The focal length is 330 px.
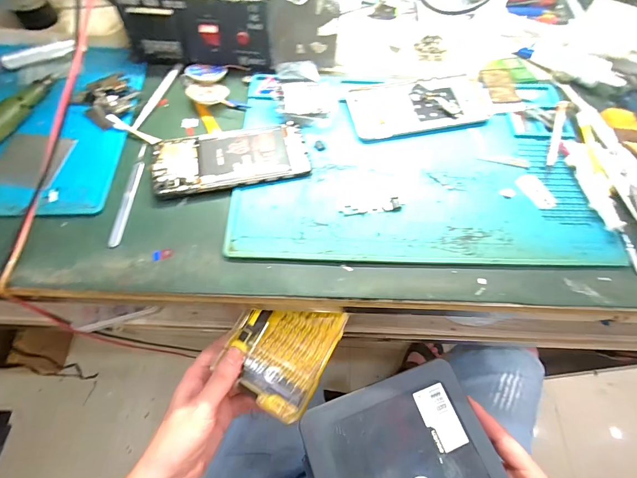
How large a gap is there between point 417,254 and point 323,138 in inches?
6.50

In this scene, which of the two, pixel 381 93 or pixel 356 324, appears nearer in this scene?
pixel 381 93

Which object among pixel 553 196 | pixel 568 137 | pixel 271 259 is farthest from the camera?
pixel 568 137

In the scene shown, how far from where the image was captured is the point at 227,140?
0.355 meters

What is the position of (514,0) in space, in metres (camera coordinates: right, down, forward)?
(0.293, -0.357, 0.490)

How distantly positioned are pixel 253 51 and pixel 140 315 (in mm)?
349

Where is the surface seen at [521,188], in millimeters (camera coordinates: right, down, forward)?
(211, -52, 341)

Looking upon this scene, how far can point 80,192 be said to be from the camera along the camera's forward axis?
0.325m

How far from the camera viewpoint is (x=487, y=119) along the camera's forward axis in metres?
0.385

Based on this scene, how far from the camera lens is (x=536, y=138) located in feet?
1.219

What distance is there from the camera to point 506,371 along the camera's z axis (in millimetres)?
493

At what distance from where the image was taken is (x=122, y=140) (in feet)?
1.171

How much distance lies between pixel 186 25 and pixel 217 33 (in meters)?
0.033

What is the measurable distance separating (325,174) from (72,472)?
1.081m

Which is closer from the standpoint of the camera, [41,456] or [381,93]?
[381,93]

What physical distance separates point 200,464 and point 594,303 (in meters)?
0.381

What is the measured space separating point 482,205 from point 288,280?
0.209 m

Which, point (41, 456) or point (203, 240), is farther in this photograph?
point (41, 456)

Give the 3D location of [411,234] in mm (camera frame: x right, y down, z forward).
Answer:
(90, -4, 315)

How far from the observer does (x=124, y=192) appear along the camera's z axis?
328mm

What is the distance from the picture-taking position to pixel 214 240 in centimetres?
30.9

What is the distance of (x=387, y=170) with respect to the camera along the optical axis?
34.8 centimetres

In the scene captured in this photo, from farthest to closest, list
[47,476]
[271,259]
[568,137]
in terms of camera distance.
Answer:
[47,476]
[568,137]
[271,259]
